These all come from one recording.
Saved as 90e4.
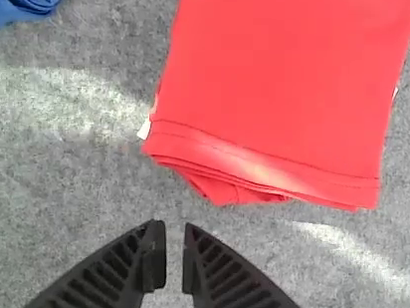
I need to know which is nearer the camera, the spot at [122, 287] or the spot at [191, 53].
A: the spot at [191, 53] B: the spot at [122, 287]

B

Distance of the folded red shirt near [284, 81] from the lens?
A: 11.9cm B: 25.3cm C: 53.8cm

B

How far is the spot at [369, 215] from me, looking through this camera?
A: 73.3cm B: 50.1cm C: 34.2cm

C

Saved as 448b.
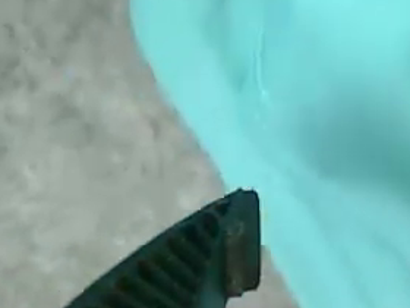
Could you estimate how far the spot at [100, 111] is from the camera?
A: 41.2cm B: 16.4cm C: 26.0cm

B

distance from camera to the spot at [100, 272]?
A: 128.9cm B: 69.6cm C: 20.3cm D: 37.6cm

C

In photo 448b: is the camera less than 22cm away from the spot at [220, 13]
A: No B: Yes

B

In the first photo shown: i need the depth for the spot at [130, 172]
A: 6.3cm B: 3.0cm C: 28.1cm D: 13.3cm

C

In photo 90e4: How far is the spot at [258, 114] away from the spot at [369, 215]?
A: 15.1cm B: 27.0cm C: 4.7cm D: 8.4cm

A

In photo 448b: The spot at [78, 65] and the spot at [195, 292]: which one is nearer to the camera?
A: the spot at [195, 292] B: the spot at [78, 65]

A

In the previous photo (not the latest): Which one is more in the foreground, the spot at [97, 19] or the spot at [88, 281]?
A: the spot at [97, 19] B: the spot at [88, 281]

B

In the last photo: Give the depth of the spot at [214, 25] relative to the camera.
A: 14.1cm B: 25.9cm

A

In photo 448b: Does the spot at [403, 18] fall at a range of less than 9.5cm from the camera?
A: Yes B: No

B

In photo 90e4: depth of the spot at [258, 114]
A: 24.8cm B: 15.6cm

A

